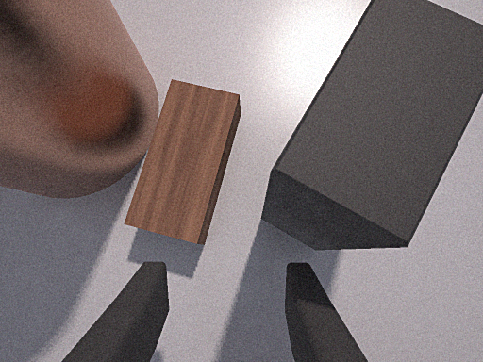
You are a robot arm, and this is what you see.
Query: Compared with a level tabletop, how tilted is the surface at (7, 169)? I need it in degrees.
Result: 89 degrees
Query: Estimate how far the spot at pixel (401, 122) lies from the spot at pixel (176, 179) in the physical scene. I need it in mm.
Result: 98 mm
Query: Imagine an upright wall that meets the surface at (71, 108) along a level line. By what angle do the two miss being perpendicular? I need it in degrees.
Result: 90 degrees
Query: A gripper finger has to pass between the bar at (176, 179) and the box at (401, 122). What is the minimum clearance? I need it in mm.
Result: 23 mm
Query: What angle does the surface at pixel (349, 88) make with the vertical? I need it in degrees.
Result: 90 degrees
